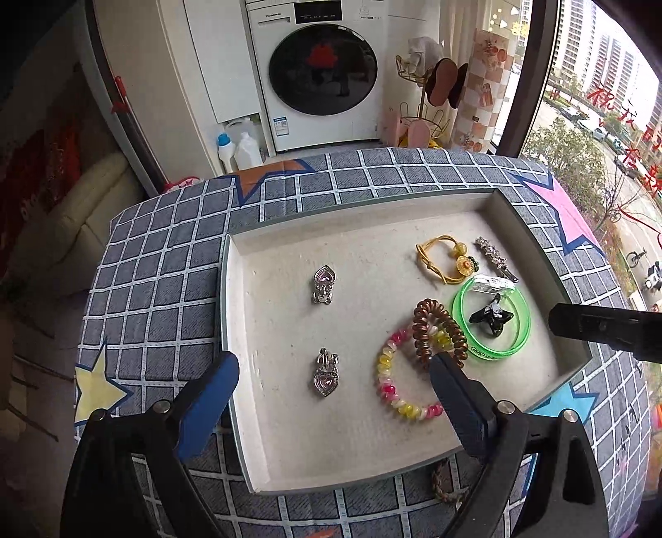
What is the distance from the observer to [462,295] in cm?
18.9

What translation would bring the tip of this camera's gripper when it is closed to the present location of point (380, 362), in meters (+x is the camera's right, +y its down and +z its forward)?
(0.035, 0.024, 0.049)

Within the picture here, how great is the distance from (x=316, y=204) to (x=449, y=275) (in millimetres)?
157

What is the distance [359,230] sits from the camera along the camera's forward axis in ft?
0.805

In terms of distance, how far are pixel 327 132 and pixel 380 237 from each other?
1.186 m

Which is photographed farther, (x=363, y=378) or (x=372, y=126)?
(x=372, y=126)

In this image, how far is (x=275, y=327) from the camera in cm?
20.1

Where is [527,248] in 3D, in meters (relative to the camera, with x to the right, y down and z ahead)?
(0.199, -0.036, 0.206)

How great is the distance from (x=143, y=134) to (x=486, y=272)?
3.623 ft

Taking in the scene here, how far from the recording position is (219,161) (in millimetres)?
1044

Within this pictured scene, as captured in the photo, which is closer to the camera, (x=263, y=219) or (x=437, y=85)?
(x=263, y=219)

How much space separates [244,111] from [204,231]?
1.124 meters

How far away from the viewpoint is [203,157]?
884 mm

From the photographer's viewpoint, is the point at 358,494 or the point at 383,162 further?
the point at 383,162

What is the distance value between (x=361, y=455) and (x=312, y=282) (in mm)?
145

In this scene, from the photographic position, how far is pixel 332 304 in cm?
20.8

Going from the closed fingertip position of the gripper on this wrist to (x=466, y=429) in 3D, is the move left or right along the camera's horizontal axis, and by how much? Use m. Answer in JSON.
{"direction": "right", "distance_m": 0.045}

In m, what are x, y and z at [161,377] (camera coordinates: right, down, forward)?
(-0.156, 0.086, 0.182)

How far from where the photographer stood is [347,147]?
1.248m

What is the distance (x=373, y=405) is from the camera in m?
0.166

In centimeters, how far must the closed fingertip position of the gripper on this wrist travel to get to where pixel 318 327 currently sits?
6.9

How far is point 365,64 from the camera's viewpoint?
834 mm

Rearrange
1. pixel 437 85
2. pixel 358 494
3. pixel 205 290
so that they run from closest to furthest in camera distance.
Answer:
pixel 358 494 < pixel 205 290 < pixel 437 85

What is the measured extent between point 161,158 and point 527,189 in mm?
1149

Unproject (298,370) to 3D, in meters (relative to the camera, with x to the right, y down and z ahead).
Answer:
(-0.026, 0.065, 0.183)

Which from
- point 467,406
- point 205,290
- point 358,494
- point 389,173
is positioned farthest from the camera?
point 389,173

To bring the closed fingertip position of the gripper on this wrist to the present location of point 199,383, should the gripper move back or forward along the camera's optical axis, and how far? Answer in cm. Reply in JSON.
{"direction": "back", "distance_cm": 5.0}
